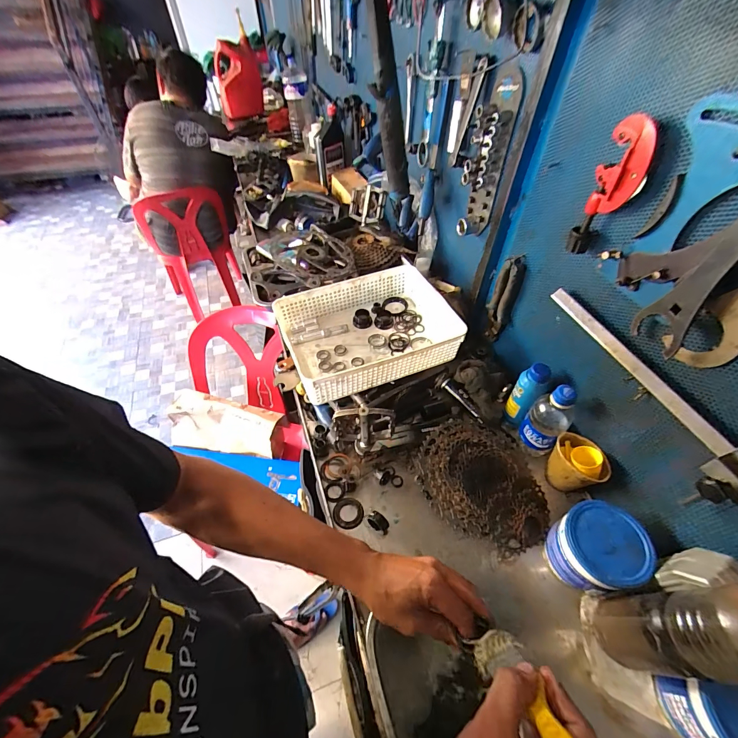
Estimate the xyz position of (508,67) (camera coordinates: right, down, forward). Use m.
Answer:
(0.205, -0.443, 0.515)

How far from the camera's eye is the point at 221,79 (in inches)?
72.61

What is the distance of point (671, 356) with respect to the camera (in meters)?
0.394

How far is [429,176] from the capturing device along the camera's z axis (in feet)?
2.487

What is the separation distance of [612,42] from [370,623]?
0.747 meters

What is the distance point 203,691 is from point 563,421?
21.34 inches

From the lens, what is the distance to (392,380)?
681 mm

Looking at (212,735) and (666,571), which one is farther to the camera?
(666,571)

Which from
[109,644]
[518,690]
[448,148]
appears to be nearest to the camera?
[109,644]

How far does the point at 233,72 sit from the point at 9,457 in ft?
7.387

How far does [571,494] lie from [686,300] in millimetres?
356

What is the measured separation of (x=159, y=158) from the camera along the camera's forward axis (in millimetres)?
1440

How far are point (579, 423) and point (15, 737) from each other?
2.099 feet

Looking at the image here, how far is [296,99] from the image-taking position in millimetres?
1511

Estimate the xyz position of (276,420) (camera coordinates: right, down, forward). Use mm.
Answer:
(-256, 143, 970)

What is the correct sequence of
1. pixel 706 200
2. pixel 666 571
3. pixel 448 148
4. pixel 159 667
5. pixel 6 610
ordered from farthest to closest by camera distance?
pixel 448 148 → pixel 666 571 → pixel 706 200 → pixel 159 667 → pixel 6 610

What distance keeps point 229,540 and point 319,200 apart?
3.524 feet

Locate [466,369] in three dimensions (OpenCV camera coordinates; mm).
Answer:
(194, 1, 697)

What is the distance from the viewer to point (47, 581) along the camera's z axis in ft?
0.584

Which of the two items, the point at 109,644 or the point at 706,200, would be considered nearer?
the point at 109,644

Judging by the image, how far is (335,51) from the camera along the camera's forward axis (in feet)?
3.677

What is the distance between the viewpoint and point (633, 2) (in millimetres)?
356
